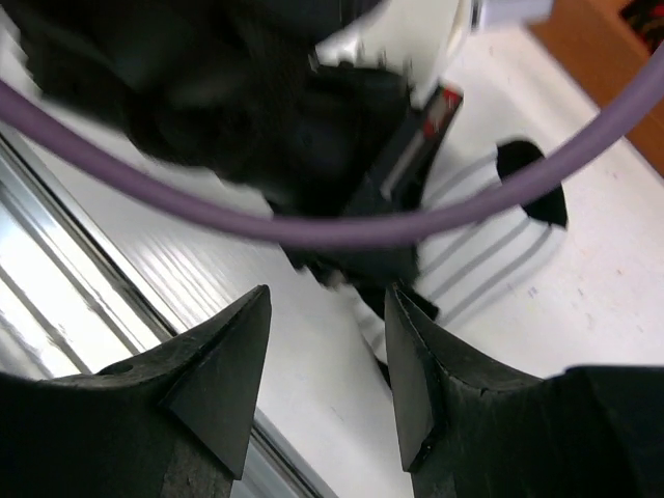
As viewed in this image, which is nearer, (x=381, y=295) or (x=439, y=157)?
(x=381, y=295)

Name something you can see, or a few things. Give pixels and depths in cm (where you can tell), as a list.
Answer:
- sock [498,249]: 26.2 cm
- purple cable [415,222]

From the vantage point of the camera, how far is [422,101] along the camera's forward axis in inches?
6.34

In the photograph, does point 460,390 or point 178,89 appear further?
point 178,89

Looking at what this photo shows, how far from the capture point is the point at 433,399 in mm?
69

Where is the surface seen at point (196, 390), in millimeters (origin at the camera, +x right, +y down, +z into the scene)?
(-27, 27, 76)

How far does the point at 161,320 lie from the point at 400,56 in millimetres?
205

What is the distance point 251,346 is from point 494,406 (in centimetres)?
8.8

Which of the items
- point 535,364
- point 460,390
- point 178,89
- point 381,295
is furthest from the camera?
point 535,364

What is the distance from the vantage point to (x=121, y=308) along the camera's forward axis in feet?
0.824

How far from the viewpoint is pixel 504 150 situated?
265 mm

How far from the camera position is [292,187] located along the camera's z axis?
162 millimetres

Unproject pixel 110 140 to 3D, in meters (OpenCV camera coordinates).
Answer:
(-0.150, -0.069, 0.264)

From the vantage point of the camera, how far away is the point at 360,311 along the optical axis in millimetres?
247

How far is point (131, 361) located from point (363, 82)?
130mm

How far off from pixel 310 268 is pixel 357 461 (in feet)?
0.481

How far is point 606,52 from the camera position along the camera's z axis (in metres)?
0.255

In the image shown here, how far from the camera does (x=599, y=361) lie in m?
0.266
